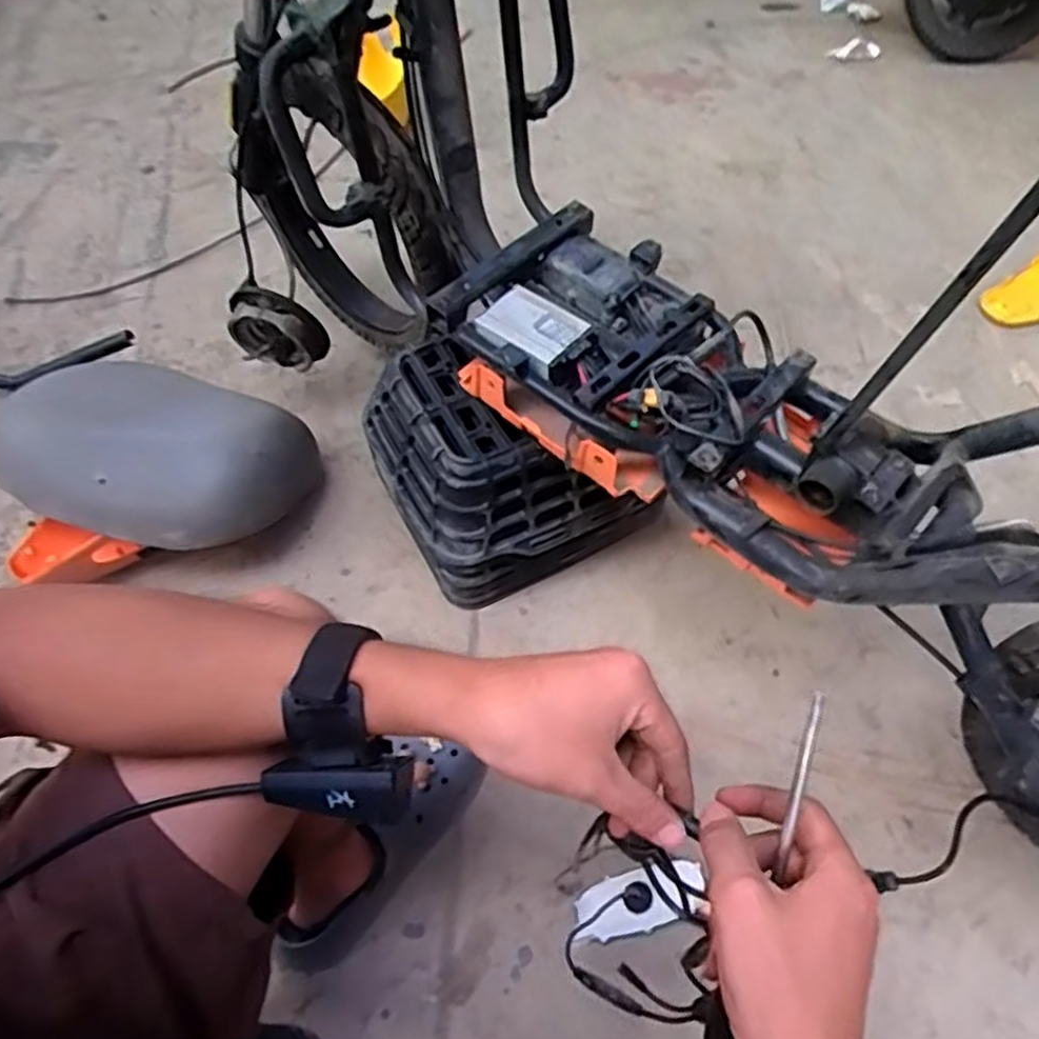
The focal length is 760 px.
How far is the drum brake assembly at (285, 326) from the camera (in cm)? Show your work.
Edge pixels: (228, 303), (330, 347)
Actual span ≈ 13.8 cm
Span in the image = √((330 - 228)² + (347 - 303)²) = 111 px
Depth = focal length · actual span / span in the image = 760 · 13.8 / 111 = 94.5 cm
